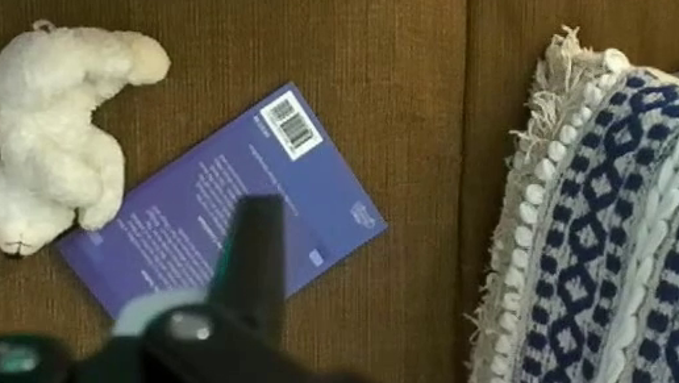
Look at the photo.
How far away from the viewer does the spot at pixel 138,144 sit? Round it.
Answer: 30 inches or so.
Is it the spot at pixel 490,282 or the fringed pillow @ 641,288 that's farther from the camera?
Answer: The spot at pixel 490,282 is the farther one.
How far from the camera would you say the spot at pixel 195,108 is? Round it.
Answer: 31 inches, roughly.
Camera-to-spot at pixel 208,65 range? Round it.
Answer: Somewhere near 30 inches.
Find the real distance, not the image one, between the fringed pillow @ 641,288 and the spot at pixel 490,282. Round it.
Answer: About 7 inches, straight-line.
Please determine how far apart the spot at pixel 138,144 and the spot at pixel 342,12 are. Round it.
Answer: 8 inches or so.
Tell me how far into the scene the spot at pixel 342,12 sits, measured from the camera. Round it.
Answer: Somewhere near 31 inches.
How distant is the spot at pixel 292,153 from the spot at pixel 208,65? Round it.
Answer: My estimate is 4 inches.
